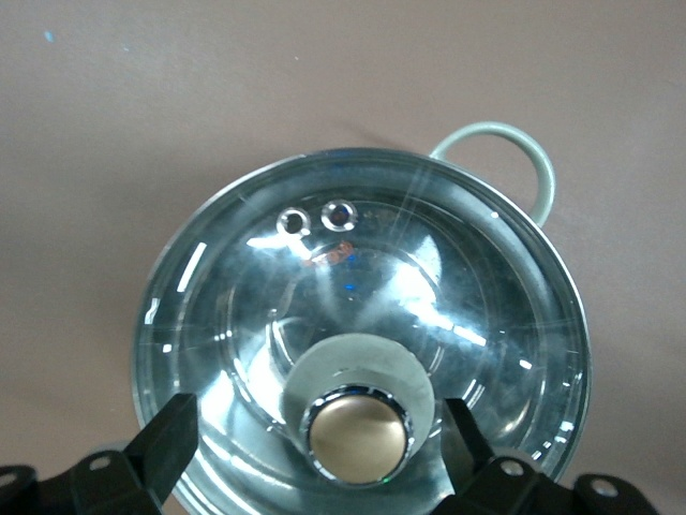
Query: Say which is more distant from the camera: the point at (577, 256) or the point at (158, 262).
Result: the point at (577, 256)
Query: Which is closer to where the photo was taken from, the point at (298, 67) or the point at (264, 464)?
Result: the point at (264, 464)
Query: Would you say the point at (65, 44) lies more than 60cm from where the camera is?
Result: no
